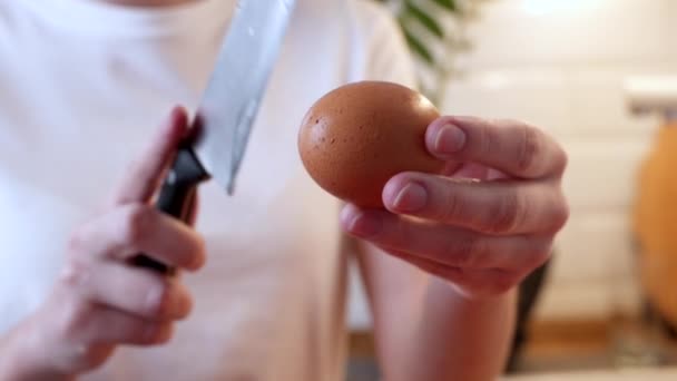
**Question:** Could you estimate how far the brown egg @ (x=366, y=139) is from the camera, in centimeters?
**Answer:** about 40.1 cm

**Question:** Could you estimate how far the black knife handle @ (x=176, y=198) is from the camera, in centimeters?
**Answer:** about 48.7 cm

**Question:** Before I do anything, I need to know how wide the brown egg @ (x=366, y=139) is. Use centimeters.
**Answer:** about 4.4 cm

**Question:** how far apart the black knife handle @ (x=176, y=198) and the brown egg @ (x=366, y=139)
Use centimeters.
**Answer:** about 11.8 cm

